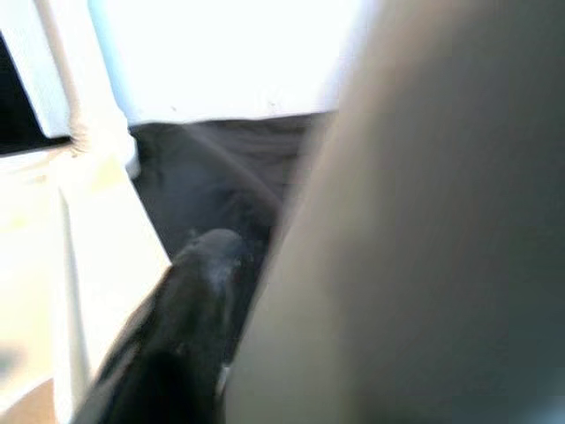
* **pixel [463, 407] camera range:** 6.6 cm
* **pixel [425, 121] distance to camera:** 7.7 cm
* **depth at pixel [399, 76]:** 8.7 cm
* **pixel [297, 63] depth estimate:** 48.2 cm
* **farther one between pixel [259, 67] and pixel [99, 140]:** Pixel [259, 67]
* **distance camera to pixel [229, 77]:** 47.6 cm
